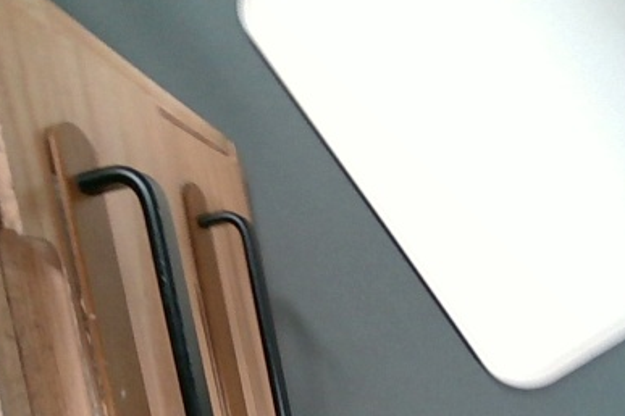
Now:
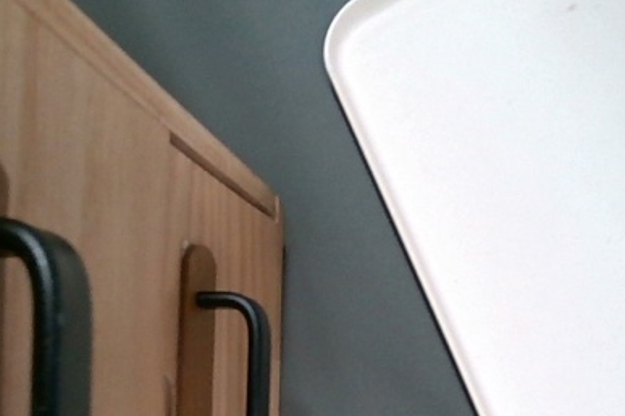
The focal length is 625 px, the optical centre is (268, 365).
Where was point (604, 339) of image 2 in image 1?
[501, 197]
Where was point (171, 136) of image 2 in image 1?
[158, 107]
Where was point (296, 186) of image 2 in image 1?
[244, 129]
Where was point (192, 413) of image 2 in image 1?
[213, 304]
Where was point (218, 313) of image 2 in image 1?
[214, 230]
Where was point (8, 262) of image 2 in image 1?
[106, 198]
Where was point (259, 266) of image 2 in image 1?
[231, 196]
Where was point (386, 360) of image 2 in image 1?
[344, 251]
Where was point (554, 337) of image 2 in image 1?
[465, 204]
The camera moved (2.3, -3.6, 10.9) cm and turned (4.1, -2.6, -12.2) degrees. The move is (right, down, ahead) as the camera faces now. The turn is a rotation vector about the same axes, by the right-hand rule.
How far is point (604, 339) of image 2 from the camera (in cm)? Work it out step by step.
Same point in image 1: (501, 197)
Lens distortion: small
Corrected for the turn = (501, 197) rotated by (-4.1, 2.6, 12.2) degrees = (556, 297)
Shift in x = 556 - 604 = -48 px
Pixels from centre = 556 - 268 = 288 px
Depth = (focal length · move right - pixels from centre · move ahead) / shift = (625 · 2.3 - 288 · 10.9) / (-48) = (1437.5 - 3139.2) / (-48) = -1701.7 / (-48) = 35.5 cm
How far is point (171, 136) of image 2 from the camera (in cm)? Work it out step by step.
Same point in image 1: (158, 107)
Lens distortion: small
Corrected for the turn = (158, 107) rotated by (-4.1, 2.6, 12.2) degrees = (240, 145)
Shift in x = 240 - 171 = 69 px
Pixels from centre = 240 - 268 = -28 px
Depth = (focal length · move right - pixels from centre · move ahead) / shift = (625 · 2.3 - (-28) · 10.9) / 69 = (1437.5 - (-305.2)) / 69 = 1742.7 / 69 = 25.3 cm
